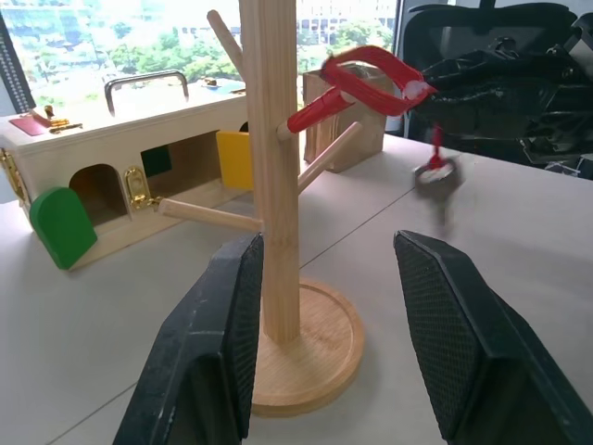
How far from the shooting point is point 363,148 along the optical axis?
0.625 m

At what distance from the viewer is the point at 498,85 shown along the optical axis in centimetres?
16.1

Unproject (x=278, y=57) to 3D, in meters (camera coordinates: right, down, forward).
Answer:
(-0.009, -0.082, 0.178)

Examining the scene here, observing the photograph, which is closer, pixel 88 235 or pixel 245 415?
pixel 245 415

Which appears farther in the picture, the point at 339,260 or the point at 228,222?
the point at 339,260

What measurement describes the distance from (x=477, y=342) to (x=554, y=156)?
8.06 inches

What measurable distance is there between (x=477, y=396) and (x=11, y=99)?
2.539ft

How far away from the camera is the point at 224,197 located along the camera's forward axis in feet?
1.568

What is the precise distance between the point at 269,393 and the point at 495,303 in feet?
0.665

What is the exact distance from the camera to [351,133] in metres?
0.297

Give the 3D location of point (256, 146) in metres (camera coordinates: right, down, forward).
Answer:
(-0.022, -0.043, 0.200)

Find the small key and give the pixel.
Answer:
(433, 173)

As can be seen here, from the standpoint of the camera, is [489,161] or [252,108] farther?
[489,161]

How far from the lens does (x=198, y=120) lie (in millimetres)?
401

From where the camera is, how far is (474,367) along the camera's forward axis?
0.060 metres

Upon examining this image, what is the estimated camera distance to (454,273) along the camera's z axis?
72 millimetres

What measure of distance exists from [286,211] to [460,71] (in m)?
0.114

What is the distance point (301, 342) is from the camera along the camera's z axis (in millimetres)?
272
